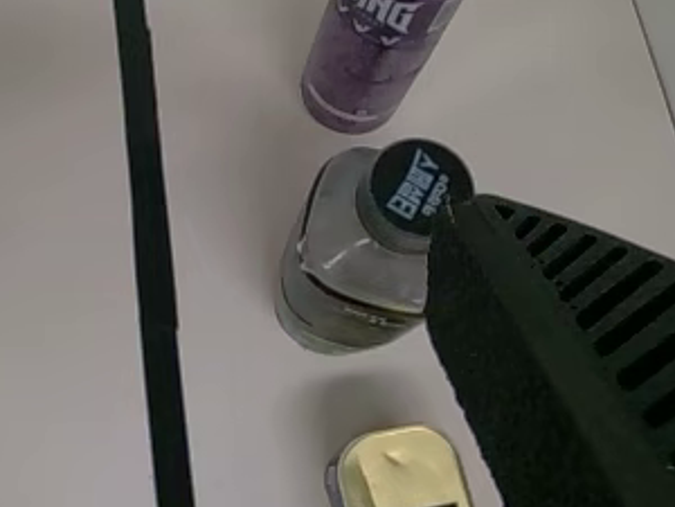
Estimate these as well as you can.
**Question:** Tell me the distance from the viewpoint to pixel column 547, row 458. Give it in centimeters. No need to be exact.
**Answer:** 8 cm

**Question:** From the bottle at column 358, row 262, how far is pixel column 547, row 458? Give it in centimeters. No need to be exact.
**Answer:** 27 cm

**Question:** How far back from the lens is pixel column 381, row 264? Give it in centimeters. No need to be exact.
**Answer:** 34 cm

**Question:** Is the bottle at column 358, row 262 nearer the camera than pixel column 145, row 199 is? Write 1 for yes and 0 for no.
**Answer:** 1

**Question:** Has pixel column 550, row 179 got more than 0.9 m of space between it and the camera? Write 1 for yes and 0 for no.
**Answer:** 0

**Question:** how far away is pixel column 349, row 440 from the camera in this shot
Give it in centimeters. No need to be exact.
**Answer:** 46 cm

